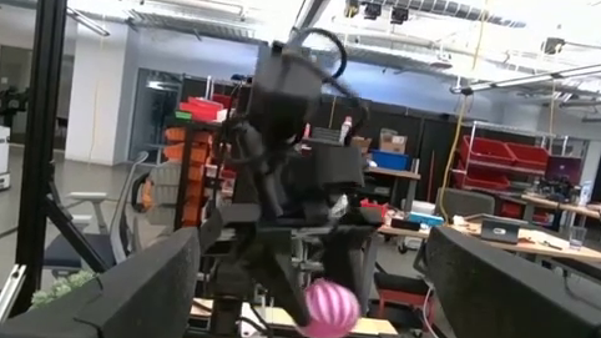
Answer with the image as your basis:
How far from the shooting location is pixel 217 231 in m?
0.30

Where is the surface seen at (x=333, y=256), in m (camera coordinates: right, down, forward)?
(0.029, 0.079, 0.366)

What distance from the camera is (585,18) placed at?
4.17 metres

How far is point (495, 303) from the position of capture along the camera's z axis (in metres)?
0.08

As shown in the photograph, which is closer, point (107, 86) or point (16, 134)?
point (16, 134)

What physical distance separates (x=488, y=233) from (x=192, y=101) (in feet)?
6.80

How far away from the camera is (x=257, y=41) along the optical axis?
17.007 feet

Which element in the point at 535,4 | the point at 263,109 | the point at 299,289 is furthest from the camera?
the point at 535,4

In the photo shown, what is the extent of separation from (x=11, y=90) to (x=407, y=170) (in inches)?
173.92

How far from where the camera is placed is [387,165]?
4628mm

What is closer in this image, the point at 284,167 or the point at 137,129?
the point at 284,167

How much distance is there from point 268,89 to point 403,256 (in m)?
4.20

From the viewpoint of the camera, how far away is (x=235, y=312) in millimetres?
747

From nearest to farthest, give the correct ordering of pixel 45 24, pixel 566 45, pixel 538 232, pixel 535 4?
pixel 45 24 < pixel 538 232 < pixel 535 4 < pixel 566 45

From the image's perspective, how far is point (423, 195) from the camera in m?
4.76

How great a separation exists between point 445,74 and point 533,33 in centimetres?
101.8

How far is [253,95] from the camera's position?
348mm

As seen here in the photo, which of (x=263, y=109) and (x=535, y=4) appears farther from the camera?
(x=535, y=4)

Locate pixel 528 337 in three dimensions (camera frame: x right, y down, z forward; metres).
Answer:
(0.039, 0.029, 0.071)

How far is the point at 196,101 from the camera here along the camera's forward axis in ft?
9.00

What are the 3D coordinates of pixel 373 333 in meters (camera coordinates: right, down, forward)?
(0.156, 0.357, 0.880)

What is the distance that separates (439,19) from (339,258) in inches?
186.33

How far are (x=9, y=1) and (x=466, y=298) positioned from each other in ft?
18.75
